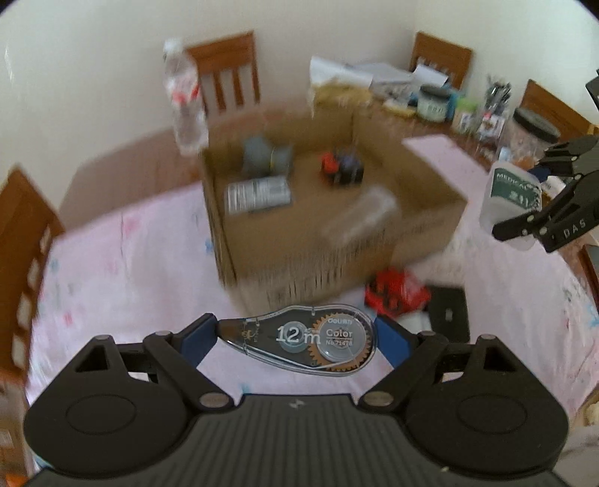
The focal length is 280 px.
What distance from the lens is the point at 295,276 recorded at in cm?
22.2

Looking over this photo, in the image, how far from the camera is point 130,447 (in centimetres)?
3.8

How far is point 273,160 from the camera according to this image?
0.358 metres

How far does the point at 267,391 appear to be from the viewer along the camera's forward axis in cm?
22.2

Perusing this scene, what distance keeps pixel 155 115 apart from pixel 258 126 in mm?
857

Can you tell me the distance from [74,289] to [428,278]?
45.1 cm

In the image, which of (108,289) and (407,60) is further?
(407,60)

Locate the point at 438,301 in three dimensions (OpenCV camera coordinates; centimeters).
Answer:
(14.5, 5.0, 25.7)

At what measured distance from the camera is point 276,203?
0.339m

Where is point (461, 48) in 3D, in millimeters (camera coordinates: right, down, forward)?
(776, -958, 876)

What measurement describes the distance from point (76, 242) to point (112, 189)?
0.137 m

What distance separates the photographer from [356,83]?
0.486 meters

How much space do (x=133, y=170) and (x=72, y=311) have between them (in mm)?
316

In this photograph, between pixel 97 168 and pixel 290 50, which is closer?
pixel 97 168

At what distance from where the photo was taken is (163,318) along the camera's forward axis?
266 millimetres

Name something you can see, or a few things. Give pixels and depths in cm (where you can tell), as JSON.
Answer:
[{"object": "open cardboard box", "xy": [337, 239]}, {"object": "swab box", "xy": [513, 191], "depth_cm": 19.3}, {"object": "clear correction tape dispenser", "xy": [299, 343]}]

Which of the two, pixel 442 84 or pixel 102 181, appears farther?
pixel 442 84

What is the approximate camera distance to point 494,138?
45.7 centimetres
